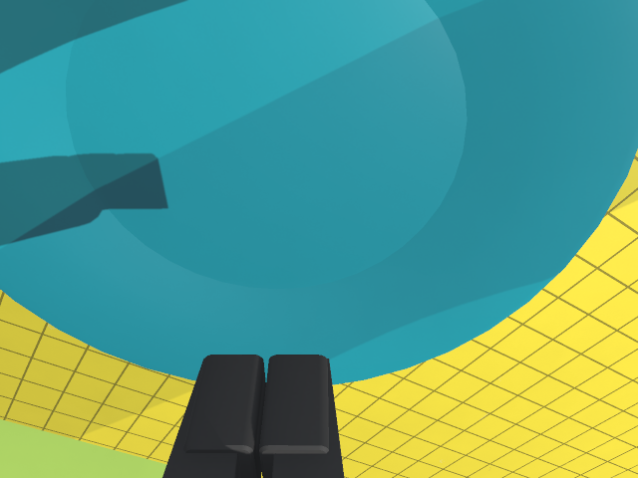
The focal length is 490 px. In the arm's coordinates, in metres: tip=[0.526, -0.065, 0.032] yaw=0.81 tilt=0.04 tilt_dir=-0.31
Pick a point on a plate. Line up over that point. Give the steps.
Plate: pixel (271, 163)
Spot straight below the gripper: (286, 155)
Offset right in the image ≈ -0.006 m
Offset up in the image ≈ -0.003 m
Image right, in the arm's axes = (cos(yaw), sin(yaw)) = (cos(0.81), sin(0.81)) = (0.689, 0.724)
Image up, in the arm's axes = (-sin(yaw), cos(yaw)) = (-0.724, 0.689)
Move = offset right · image right + offset up · image up = -0.006 · (0.689, 0.724) + (-0.003) · (-0.724, 0.689) = (-0.002, -0.006) m
Target = tip + move = (0.526, -0.065) + (-0.002, -0.006) = (0.524, -0.071) m
Length of the move = √((-0.002)² + (-0.006)²) = 0.006 m
Lined up already (within 0.02 m)? 0.006 < 0.02, so yes
